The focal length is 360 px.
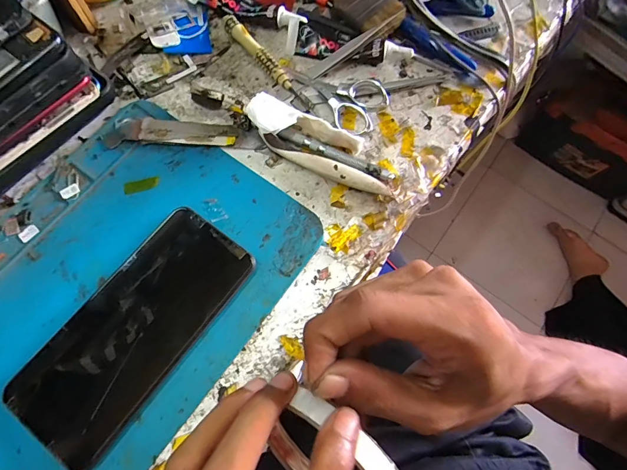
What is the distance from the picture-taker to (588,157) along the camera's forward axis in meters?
1.120

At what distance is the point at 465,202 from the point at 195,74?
119.3cm

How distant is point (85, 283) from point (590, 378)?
355mm

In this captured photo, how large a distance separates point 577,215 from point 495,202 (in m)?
0.247

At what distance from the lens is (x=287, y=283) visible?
0.251 metres

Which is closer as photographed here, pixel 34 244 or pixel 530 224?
pixel 34 244

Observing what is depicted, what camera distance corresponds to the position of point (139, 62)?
310 millimetres

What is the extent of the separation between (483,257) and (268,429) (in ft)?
4.123

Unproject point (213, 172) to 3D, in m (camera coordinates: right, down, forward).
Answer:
(-0.078, -0.049, 0.278)

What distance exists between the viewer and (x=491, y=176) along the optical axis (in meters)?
1.281

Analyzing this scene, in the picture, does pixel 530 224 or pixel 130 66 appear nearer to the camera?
pixel 130 66

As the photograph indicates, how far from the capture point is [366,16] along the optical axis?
1.027 ft

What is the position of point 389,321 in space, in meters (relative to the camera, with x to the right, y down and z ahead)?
(0.028, 0.032, 0.131)

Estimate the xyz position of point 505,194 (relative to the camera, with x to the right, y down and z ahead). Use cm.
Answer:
(67.6, -14.2, 125.0)

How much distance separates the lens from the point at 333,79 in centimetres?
31.3

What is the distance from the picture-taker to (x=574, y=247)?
113.0 centimetres

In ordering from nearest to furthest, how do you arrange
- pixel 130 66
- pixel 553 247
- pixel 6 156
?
pixel 6 156
pixel 130 66
pixel 553 247

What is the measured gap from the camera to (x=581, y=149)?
1.119 m

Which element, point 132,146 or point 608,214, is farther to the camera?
point 608,214

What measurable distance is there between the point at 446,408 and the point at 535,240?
1.249m

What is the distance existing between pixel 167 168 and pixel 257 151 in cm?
7.1

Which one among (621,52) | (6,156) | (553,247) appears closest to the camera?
(6,156)

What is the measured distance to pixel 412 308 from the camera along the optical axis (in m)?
0.133
